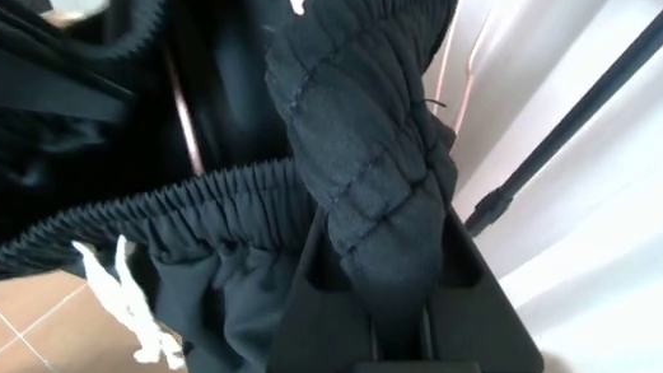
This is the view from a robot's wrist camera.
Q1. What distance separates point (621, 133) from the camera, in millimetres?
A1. 667

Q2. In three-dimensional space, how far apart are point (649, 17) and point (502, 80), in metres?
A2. 0.245

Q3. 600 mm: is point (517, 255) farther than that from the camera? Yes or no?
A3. yes

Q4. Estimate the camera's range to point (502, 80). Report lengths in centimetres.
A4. 75.1

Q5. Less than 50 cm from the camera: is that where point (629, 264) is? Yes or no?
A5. no

